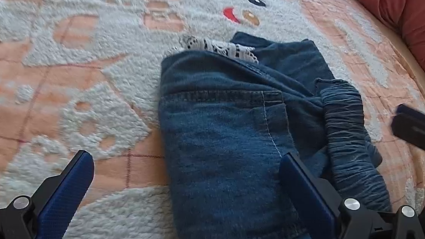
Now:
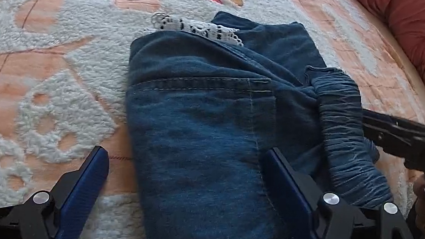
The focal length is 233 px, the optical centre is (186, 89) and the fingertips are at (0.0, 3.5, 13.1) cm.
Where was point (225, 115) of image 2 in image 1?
[242, 121]
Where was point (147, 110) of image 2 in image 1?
[177, 117]
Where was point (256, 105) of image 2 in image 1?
[269, 113]
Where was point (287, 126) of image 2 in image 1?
[296, 130]
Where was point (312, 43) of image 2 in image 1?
[321, 58]
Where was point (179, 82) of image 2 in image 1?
[204, 94]
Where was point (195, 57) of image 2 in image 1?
[217, 73]
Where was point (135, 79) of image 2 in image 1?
[167, 91]
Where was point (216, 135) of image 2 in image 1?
[235, 135]
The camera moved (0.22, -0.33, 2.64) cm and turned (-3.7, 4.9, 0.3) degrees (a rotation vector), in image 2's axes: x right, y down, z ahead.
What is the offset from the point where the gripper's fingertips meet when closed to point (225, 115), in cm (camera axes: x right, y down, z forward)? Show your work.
Same point in image 1: (242, 121)
Lens distortion: too large to triangulate
Depth ≈ 11.6 cm
Right of the camera = (x - centre x) · depth / focal length = (225 - 186) · 11.6 / 233 = 1.9 cm
Down from the camera = (y - centre y) · depth / focal length = (115 - 89) · 11.6 / 233 = 1.3 cm
From the fingertips = (right, down, depth) - fingertips = (1.9, 1.3, 11.6) - (0.0, 3.5, 13.1) = (1.9, -2.2, -1.5) cm
Is that point where the fingertips would close? no
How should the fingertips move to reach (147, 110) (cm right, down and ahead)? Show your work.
Same point in image 1: (177, 117)
Lens distortion: too large to triangulate
Depth ≈ 11.8 cm
Right of the camera = (x - centre x) · depth / focal length = (147 - 186) · 11.8 / 233 = -2.0 cm
Down from the camera = (y - centre y) · depth / focal length = (110 - 89) · 11.8 / 233 = 1.1 cm
From the fingertips = (right, down, depth) - fingertips = (-2.0, 1.1, 11.8) - (0.0, 3.5, 13.1) = (-2.0, -2.4, -1.3) cm
Is that point where the fingertips would close? no
